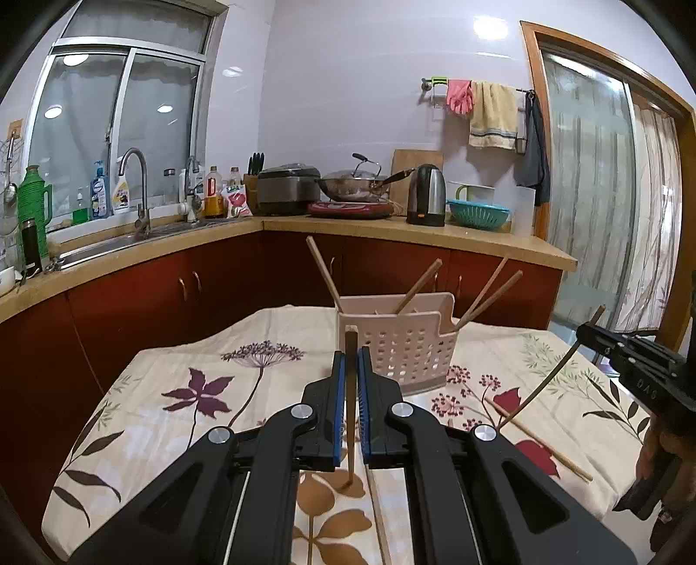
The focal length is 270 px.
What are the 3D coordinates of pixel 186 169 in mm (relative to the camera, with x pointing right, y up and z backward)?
(-827, 622, -1060)

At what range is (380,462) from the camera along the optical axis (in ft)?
0.207

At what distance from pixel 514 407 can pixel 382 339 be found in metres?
0.257

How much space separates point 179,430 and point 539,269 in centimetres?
92.8

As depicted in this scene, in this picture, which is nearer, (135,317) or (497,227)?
(135,317)

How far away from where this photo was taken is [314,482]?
0.799 feet

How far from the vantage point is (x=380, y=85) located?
44.23 inches

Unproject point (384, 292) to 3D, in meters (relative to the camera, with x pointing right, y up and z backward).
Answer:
(0.118, -0.003, -0.888)

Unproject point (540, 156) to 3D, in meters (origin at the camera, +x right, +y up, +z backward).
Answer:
(0.855, 0.610, -0.851)

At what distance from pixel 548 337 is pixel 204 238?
104.6cm

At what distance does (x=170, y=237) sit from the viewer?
2.098 ft

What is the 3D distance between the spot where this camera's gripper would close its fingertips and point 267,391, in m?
0.313

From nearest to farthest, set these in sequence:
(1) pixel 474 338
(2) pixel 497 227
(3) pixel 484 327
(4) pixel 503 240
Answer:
(1) pixel 474 338, (3) pixel 484 327, (4) pixel 503 240, (2) pixel 497 227

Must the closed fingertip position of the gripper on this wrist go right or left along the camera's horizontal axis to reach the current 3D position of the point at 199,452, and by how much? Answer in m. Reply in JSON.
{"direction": "left", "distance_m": 0.038}

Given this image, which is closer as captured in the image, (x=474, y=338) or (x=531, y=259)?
(x=474, y=338)

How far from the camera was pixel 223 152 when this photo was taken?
1310mm

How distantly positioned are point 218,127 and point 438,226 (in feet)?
4.450

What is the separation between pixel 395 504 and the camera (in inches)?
8.51

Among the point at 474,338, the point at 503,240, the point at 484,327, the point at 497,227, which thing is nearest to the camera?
the point at 474,338

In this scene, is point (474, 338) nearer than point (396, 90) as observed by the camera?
Yes

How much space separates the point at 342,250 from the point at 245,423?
0.684 meters

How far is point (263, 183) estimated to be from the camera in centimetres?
108.6

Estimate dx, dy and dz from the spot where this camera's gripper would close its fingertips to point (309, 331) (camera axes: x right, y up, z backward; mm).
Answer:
(-92, -56, -469)

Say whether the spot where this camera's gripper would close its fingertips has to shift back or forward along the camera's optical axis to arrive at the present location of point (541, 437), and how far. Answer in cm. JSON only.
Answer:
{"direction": "forward", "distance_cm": 14.2}

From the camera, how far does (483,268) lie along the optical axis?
2.395 ft

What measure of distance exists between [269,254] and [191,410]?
2.650 feet

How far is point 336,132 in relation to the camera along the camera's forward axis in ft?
4.318
